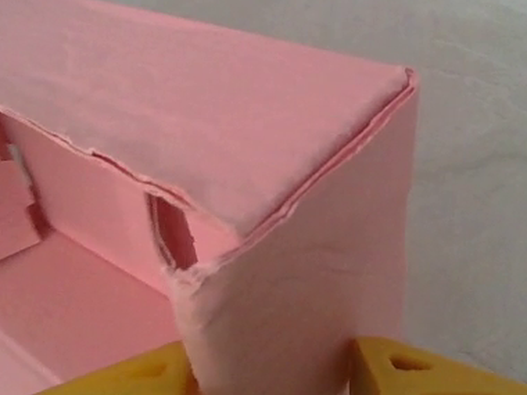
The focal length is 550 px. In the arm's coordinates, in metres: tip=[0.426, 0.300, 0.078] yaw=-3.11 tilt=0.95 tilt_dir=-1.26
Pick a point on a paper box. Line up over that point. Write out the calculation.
Paper box: pixel (208, 197)
Going straight down, the gripper lands at: (276, 369)
Gap right in the picture ≈ 0.008 m (as if seen from straight overhead; perspective puts the point's pixel left of the landing spot)
Gap up in the picture ≈ 0.015 m
Picture right, in the arm's axes = (cos(yaw), sin(yaw)) = (cos(-3.11), sin(-3.11)) = (-1.000, -0.032)
Picture up, in the arm's axes = (-sin(yaw), cos(yaw)) = (0.032, -1.000)
Move = gap right · picture right + gap up · picture up = 0.008 · (-1.000, -0.032) + 0.015 · (0.032, -1.000) = (-0.008, -0.015) m
Target = tip + move = (0.426, 0.300) + (-0.008, -0.015) = (0.418, 0.285) m
Length of the move = √((-0.008)² + (-0.015)²) = 0.017 m
Lined up to begin with (within 0.02 m)? 0.017 < 0.02, so yes
